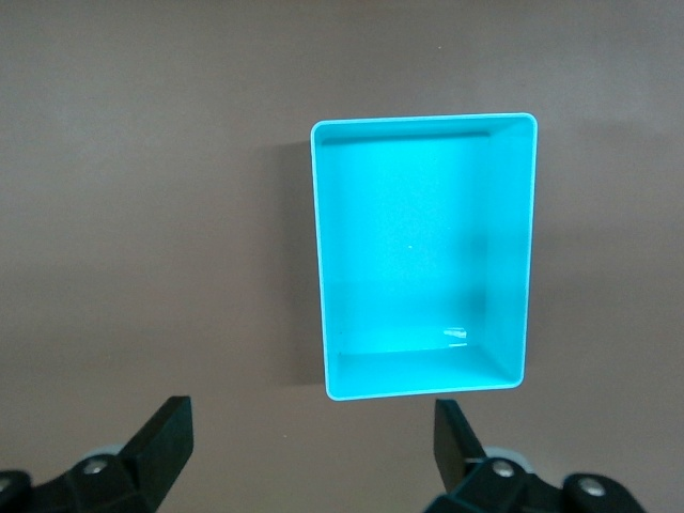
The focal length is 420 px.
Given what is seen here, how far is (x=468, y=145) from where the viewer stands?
527 millimetres

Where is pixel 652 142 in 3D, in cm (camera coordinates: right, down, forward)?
(40.4, -15.2, 53.8)

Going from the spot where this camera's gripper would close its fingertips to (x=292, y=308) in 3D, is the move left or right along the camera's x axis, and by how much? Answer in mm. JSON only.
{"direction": "left", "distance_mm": 60}

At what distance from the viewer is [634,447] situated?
2.080 feet

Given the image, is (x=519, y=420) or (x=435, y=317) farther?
(x=519, y=420)

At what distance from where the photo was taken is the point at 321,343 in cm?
57.4

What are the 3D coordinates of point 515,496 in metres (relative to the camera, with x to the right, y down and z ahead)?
(0.040, 0.055, 0.095)

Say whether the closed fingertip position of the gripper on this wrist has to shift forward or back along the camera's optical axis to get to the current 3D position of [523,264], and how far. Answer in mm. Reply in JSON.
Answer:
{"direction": "forward", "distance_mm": 303}

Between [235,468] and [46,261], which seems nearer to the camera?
[46,261]

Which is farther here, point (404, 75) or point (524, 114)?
point (404, 75)

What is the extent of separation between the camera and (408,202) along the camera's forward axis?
0.54 metres

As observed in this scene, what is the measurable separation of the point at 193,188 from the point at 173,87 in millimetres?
123

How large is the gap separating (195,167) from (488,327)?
439 mm

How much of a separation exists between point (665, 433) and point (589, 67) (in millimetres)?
555

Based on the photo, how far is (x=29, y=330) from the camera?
0.55m

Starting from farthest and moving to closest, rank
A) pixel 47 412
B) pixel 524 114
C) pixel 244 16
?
pixel 47 412, pixel 244 16, pixel 524 114

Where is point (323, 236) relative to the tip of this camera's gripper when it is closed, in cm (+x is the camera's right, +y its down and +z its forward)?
(-1.7, -8.8, 37.7)

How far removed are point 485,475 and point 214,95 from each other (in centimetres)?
50.9

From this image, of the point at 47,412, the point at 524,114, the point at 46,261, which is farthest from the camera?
the point at 47,412

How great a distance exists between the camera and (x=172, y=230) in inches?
20.92

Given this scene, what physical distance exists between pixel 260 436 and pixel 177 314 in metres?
0.21

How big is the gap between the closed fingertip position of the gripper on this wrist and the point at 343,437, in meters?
0.49

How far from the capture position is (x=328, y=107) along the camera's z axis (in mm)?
510

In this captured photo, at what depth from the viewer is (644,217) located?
0.56 meters

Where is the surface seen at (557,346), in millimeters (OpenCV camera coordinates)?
(307, 128, 592)

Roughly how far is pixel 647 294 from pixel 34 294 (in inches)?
33.06

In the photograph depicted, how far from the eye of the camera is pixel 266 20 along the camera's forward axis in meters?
0.49
